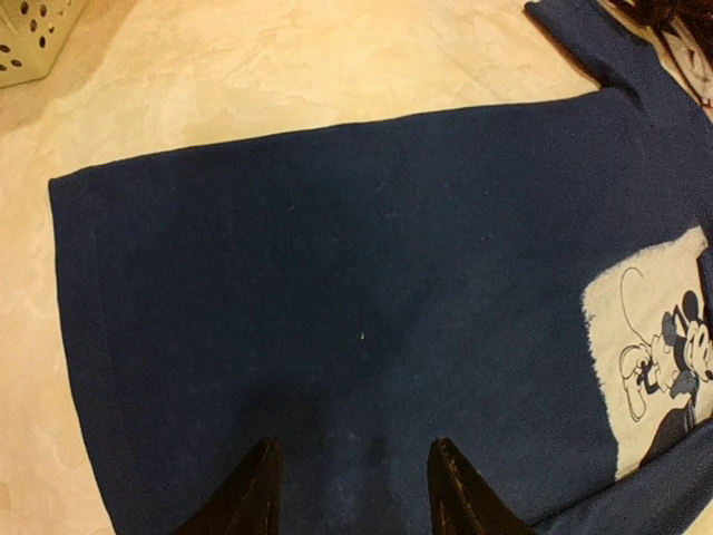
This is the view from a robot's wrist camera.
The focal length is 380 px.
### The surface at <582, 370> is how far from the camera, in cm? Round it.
I'd estimate 18 cm.

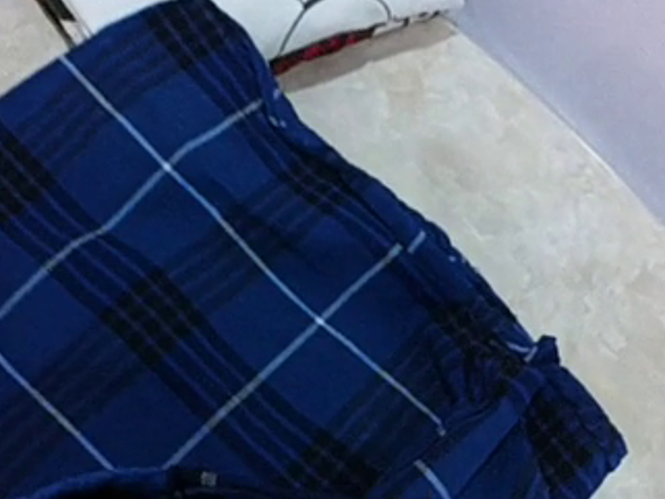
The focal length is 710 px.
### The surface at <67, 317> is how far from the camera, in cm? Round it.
I'd estimate 30 cm.

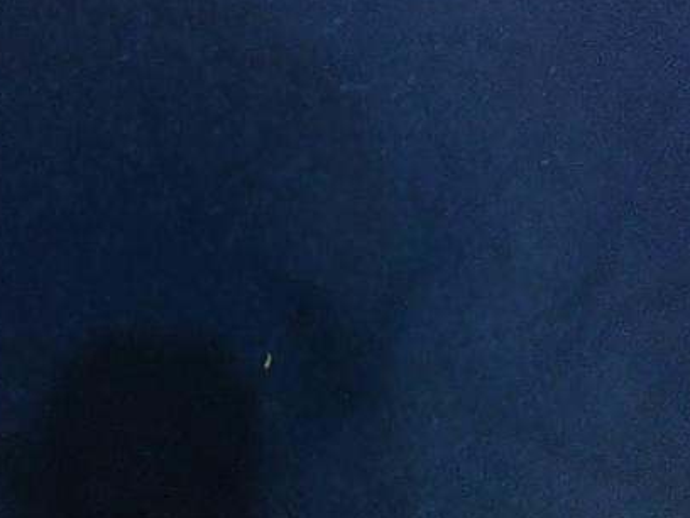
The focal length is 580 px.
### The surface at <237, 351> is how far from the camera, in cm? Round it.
I'd estimate 10 cm.

